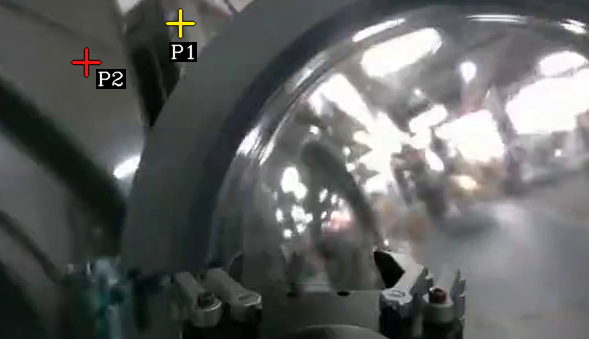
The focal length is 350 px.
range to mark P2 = 34.8 cm
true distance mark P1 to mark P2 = 18.5 cm
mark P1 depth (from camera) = 49.7 cm
